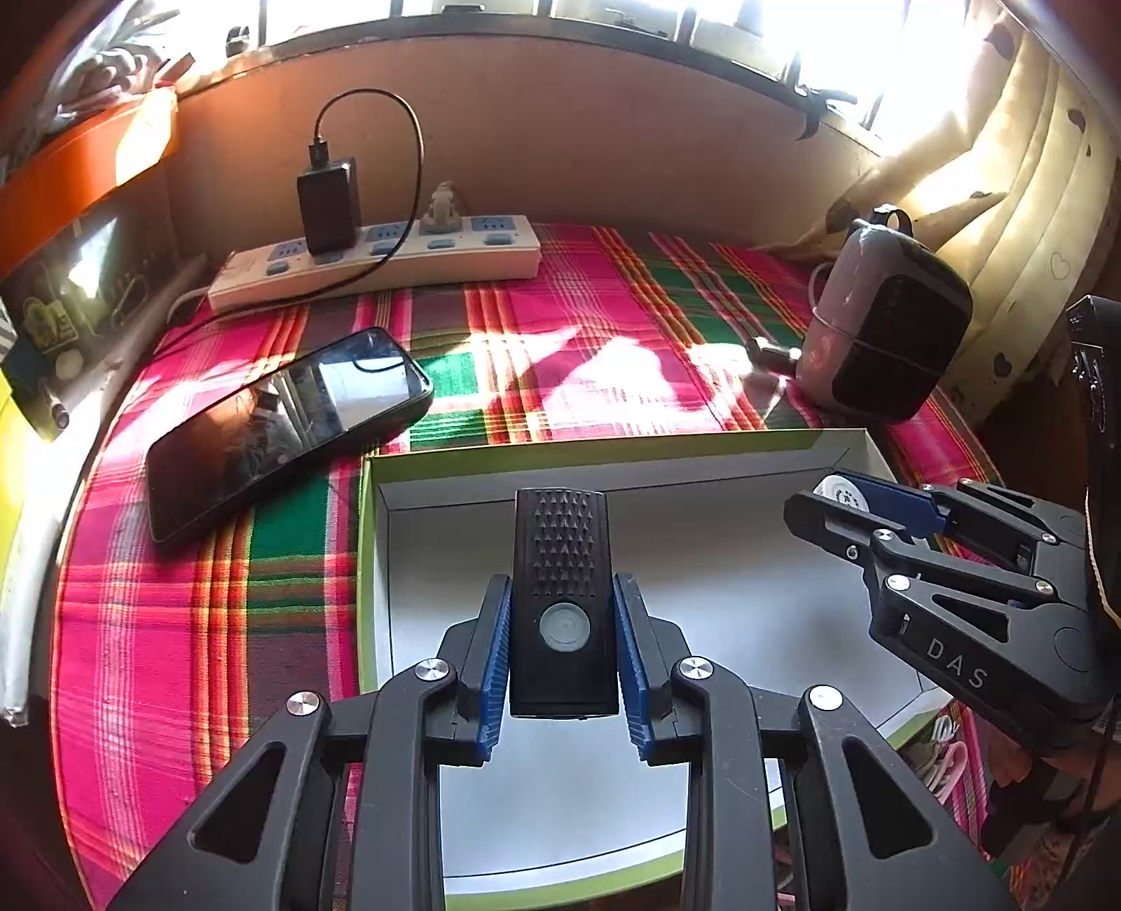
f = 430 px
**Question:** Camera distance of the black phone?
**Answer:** 17 centimeters

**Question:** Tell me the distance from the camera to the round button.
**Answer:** 11 centimeters

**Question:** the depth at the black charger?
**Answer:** 22 centimeters

